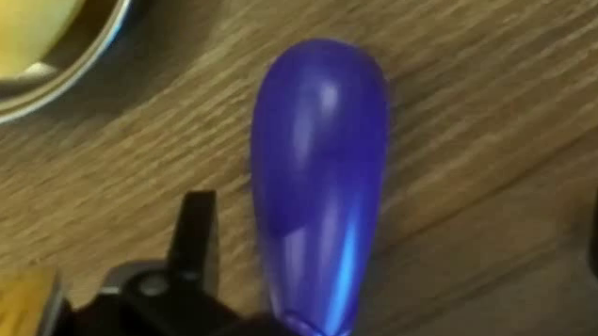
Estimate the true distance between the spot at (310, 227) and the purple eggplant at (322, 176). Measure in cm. 1.2 cm.
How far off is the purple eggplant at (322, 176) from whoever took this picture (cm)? 15.6 cm.
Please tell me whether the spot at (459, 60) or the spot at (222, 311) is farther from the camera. The spot at (459, 60).
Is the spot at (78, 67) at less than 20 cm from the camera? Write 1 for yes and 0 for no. 1
